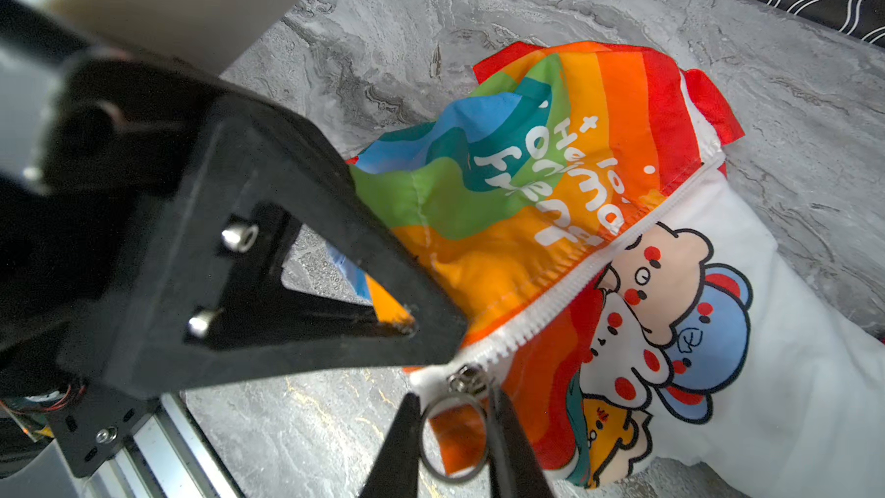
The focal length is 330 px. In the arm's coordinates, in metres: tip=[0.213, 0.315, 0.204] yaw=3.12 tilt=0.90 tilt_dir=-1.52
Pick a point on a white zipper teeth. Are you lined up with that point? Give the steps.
White zipper teeth: at (508, 336)
Where the gripper would land if it went straight down: (471, 393)
Error right in the image ~ 0.019 m
Error up in the image ~ 0.019 m
Image right, in the arm's axes = (cos(yaw), sin(yaw)) = (cos(3.12), sin(3.12)) = (-1.000, 0.022)
Image up, in the arm's axes = (-sin(yaw), cos(yaw)) = (-0.022, -1.000)
Move = error right * image right + error up * image up = 0.019 * (-1.000, 0.022) + 0.019 * (-0.022, -1.000) = (-0.019, -0.019) m
Goal = tip + move = (0.213, 0.315) + (-0.019, -0.019) = (0.194, 0.296) m
Length of the move = sqrt((-0.019)**2 + (-0.019)**2) = 0.027 m
Lined up (within 0.02 m)? 0.027 >= 0.02, so no
